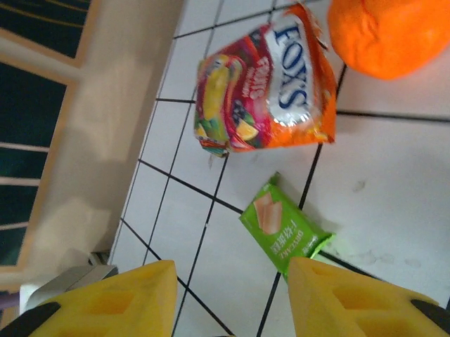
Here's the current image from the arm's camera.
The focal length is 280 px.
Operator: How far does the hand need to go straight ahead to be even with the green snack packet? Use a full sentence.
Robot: The remaining forward travel before the fingers are even with the green snack packet is 3.6 inches.
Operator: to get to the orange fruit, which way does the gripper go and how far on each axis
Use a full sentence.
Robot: For the tool tip to get to the orange fruit, move it 3.2 inches to the right, 2.8 inches up and 3.5 inches forward.
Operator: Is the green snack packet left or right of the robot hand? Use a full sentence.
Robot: To reach the green snack packet, the hand has to go right.
